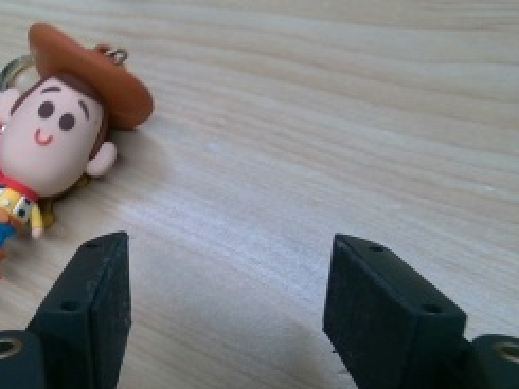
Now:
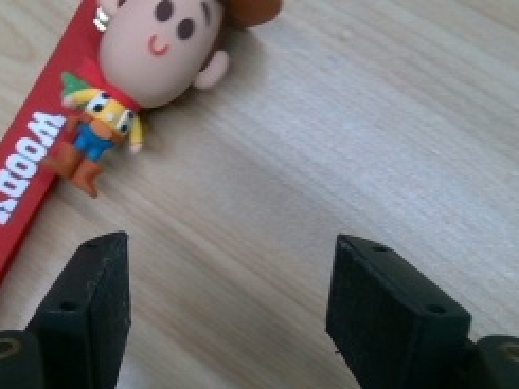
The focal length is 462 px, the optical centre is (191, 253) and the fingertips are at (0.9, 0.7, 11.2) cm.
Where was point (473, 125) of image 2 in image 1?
[347, 174]
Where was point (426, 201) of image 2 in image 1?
[321, 243]
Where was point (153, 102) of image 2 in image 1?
[49, 189]
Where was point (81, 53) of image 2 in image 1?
out of view
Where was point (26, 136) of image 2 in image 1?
out of view
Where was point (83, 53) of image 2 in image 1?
out of view
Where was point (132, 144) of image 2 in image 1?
[33, 229]
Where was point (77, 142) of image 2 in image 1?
out of view
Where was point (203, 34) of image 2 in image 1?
[84, 126]
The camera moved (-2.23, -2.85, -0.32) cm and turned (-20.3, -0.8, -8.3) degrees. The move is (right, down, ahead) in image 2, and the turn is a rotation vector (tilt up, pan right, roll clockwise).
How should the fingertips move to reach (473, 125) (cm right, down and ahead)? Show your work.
In image 1: (347, 174)
Lens distortion: small
With the camera's turn undone = (347, 174) rotated by (20.3, 0.8, 8.3) degrees = (399, 15)
Parallax in y = 15 − 125 = -110 px
Pixels from centre = 15 − 253 = -238 px
Depth = (focal length × move down − pixels from centre × move ahead) ÷ parallax = (462 × (-2.85) − (-238) × (-0.32)) ÷ (-110) = (-1316.7 − 76.16) ÷ (-110) = -1392.86 ÷ (-110) = 12.7 cm
Right of the camera = (x − centre x) × depth ÷ focal length = (473 − 191) × 12.7 ÷ 462 = 7.8 cm
Down from the camera = (y − centre y) × depth ÷ focal length = (125 − 253) × 12.7 ÷ 462 = -3.5 cm
Offset = (right, down, depth) − fingertips = (7.8, -3.5, 12.7) − (0.9, 0.7, 11.2) = (6.9, -4.2, 1.5) cm
Between the fingers? no
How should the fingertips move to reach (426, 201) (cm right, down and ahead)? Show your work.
In image 1: (321, 243)
Lens distortion: small
With the camera's turn undone = (321, 243) rotated by (20.3, 0.8, 8.3) degrees = (350, 93)
Parallax in y = 93 − 201 = -108 px
Pixels from centre = 93 − 253 = -160 px
Depth = (focal length × move down − pixels from centre × move ahead) ÷ parallax = (462 × (-2.85) − (-160) × (-0.32)) ÷ (-108) = (-1316.7 − 51.2) ÷ (-108) = -1367.9 ÷ (-108) = 12.7 cm
Right of the camera = (x − centre x) × depth ÷ focal length = (426 − 191) × 12.7 ÷ 462 = 6.5 cm
Down from the camera = (y − centre y) × depth ÷ focal length = (201 − 253) × 12.7 ÷ 462 = -1.4 cm
Offset = (right, down, depth) − fingertips = (6.5, -1.4, 12.7) − (0.9, 0.7, 11.2) = (5.6, -2.1, 1.5) cm
Between the fingers? no
